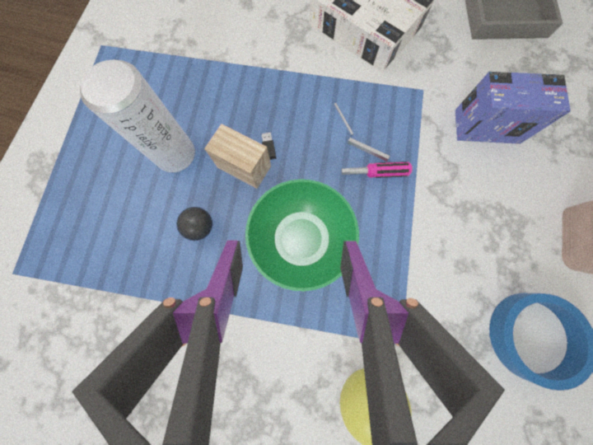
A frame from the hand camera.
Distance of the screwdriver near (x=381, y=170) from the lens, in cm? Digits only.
34.0
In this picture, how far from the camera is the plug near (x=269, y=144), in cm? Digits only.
35.9
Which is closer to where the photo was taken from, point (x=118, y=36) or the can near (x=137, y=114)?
can near (x=137, y=114)
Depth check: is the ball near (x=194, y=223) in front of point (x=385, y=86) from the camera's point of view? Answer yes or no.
Yes
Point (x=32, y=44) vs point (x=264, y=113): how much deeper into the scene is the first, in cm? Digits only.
85.9
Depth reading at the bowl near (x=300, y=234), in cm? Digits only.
33.8
